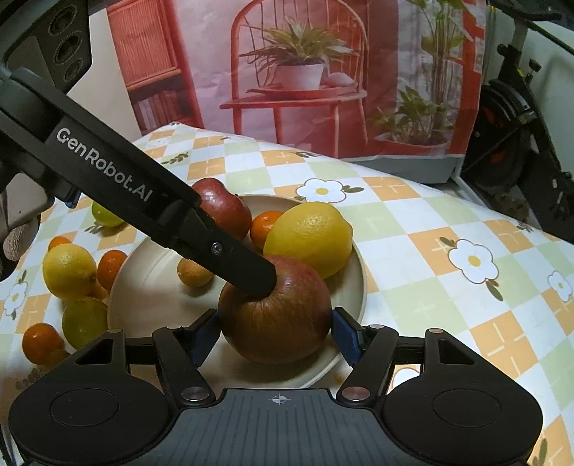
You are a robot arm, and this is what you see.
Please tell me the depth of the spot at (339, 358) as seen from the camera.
12.5 cm
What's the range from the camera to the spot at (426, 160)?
97.3 cm
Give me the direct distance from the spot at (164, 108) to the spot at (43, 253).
59.5 cm
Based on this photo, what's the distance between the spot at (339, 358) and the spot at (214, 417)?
9.2 cm
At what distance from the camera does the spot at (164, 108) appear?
70.2 cm
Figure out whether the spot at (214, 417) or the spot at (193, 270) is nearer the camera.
The spot at (214, 417)
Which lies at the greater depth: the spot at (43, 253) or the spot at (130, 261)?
The spot at (43, 253)
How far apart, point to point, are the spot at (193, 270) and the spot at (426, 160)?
105.4 cm
